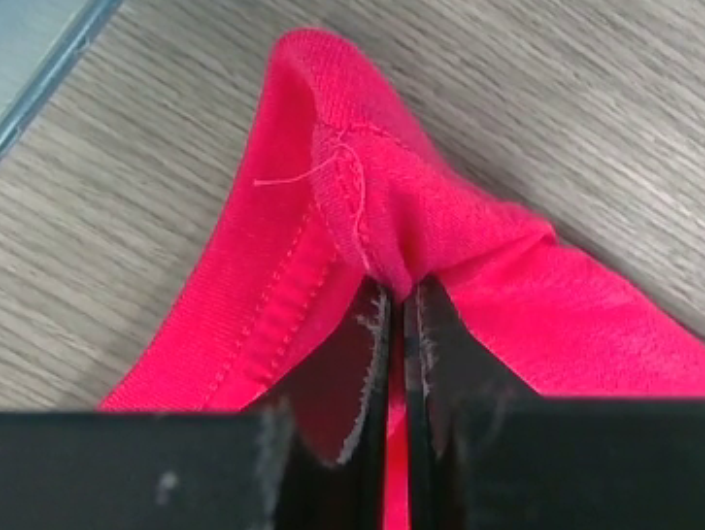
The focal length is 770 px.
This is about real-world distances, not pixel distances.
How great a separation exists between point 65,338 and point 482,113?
10.5 cm

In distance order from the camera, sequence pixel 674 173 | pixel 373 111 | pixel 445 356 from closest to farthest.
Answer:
pixel 445 356 < pixel 373 111 < pixel 674 173

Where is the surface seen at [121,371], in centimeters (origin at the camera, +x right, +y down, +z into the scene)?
(-5.2, 2.4, 18.0)

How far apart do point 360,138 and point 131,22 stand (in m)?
0.06

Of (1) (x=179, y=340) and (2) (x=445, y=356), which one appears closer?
(2) (x=445, y=356)

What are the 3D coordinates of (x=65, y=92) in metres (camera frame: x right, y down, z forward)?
(-0.059, -0.036, 0.159)

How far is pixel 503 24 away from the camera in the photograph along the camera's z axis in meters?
0.15

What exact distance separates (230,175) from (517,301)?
0.223ft

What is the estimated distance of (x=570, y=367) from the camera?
17.4 cm

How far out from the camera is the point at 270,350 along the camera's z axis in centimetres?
17.1

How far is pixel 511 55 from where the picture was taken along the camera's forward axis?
157 millimetres

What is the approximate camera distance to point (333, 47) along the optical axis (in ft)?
0.49

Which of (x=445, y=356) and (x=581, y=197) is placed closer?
(x=445, y=356)

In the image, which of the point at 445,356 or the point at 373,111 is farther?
the point at 373,111

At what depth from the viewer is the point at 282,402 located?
0.09 m

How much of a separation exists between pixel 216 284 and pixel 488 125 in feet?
0.22

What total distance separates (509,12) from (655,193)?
53 mm

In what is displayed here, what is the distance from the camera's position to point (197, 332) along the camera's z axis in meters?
0.17

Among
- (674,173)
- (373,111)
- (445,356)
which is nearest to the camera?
(445,356)

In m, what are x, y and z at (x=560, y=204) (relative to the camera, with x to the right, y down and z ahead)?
(0.047, -0.014, 0.168)

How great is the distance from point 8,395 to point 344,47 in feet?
0.36

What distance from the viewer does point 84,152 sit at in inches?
6.42

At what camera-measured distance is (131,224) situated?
0.552 ft
